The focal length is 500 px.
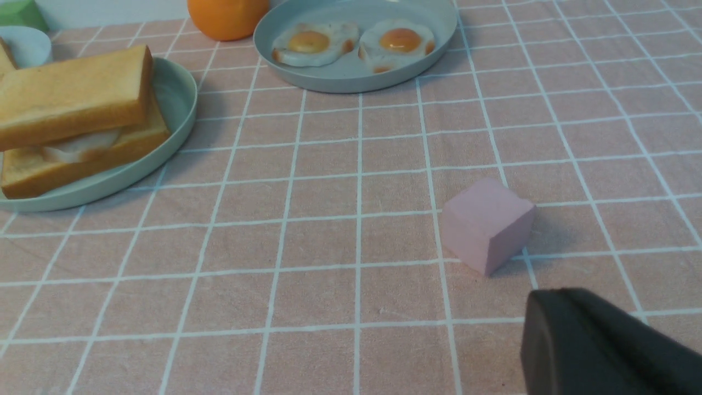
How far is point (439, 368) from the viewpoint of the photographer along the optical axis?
242mm

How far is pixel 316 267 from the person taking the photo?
0.958 ft

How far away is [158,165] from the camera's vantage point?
36.2 centimetres

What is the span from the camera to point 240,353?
257 mm

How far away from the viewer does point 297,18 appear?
510 millimetres

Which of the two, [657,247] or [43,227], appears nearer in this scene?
[657,247]

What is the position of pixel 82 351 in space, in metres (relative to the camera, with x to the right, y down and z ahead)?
(-0.148, 0.077, 0.266)

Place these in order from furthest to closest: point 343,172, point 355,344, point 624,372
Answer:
point 343,172 > point 355,344 > point 624,372

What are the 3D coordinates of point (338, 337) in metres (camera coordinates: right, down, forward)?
(-0.012, 0.068, 0.258)

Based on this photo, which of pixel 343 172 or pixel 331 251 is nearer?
pixel 331 251

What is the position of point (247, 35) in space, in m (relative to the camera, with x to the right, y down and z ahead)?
(-0.117, -0.174, 0.507)

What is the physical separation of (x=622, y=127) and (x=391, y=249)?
19.8 cm

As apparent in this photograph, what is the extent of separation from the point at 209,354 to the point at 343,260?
0.290ft

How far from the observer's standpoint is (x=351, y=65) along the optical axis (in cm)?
44.8

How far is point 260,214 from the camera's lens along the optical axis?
1.074ft

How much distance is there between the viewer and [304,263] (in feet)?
0.967

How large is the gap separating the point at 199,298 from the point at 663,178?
0.295 m

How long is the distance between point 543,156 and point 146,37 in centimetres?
42.7

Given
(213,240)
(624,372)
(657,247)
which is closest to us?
(624,372)

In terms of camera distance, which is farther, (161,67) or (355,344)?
(161,67)

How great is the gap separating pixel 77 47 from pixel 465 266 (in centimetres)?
48.4

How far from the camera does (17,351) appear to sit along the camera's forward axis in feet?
0.882

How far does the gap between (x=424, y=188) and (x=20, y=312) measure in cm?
25.3
